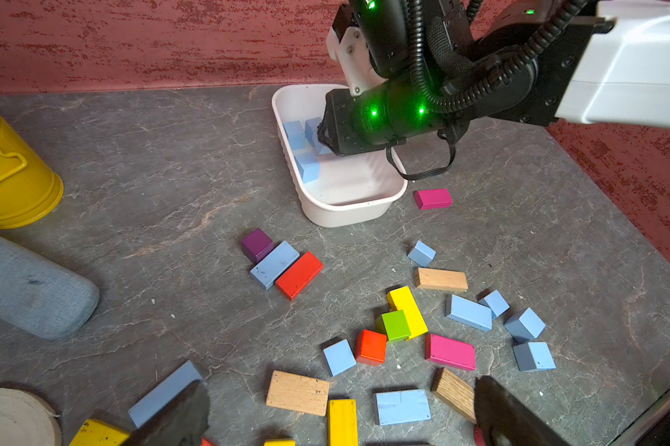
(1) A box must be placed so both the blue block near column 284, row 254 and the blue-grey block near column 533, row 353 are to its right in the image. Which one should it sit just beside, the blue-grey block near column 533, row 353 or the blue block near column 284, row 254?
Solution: The blue block.
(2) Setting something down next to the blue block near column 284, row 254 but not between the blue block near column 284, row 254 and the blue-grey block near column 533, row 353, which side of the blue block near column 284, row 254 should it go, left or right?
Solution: Left.
